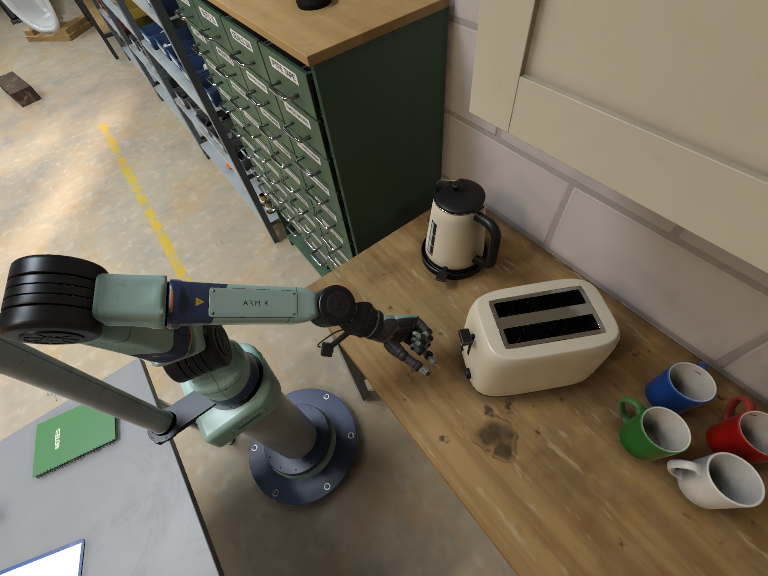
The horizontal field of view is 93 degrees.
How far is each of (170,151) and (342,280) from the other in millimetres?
2886

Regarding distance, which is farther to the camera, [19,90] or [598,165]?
[19,90]

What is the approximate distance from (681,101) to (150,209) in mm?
3089

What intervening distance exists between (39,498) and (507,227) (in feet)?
4.697

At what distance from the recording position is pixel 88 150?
318.8cm

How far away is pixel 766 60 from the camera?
0.833ft

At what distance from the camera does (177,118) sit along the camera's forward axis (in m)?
3.355

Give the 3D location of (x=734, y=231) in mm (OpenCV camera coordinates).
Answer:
(309, -50, 320)

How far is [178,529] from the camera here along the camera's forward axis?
2.801 feet

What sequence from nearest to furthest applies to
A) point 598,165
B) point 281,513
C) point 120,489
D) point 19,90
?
point 598,165, point 120,489, point 281,513, point 19,90

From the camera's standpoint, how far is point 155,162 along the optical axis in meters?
2.989

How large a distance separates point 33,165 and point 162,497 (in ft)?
12.121

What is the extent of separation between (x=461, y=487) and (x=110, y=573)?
2.680ft

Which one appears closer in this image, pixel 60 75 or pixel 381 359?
pixel 381 359

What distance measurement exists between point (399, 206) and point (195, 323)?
0.779 metres

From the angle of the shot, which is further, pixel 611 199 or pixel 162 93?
pixel 162 93

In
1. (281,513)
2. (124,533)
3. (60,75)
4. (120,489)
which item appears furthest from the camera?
(60,75)

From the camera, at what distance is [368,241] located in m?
1.184

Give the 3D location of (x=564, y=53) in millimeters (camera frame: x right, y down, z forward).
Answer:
(180, -234, 361)

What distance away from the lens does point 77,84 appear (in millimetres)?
3964

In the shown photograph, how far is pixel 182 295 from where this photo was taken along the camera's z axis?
0.519 m

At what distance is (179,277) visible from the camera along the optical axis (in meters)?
2.261

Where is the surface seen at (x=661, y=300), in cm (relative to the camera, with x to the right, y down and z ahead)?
(61.4, 2.8, 80.3)
